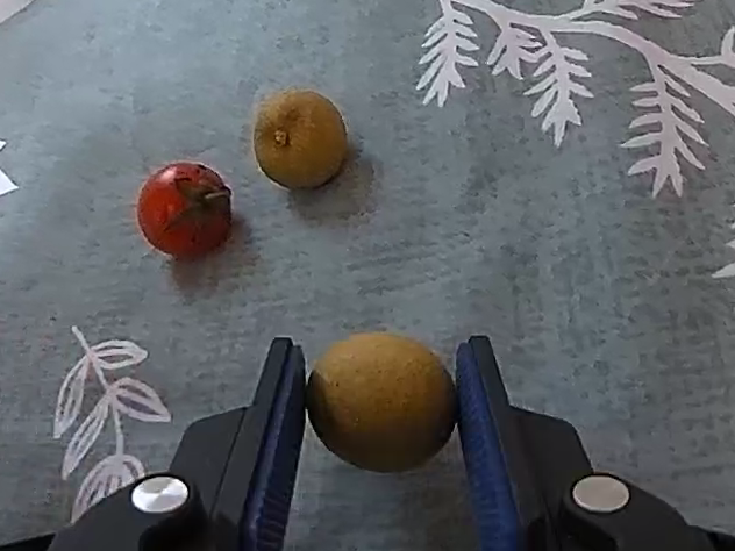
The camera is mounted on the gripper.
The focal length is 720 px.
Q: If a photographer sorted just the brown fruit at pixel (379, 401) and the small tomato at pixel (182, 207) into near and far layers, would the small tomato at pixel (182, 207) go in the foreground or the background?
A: The background.
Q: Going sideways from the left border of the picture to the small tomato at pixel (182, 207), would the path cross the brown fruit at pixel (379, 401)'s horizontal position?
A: No.
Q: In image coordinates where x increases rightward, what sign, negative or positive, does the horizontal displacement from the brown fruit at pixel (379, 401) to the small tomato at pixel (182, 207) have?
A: Negative.
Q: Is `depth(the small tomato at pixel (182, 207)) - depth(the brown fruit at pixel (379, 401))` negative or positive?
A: Positive.
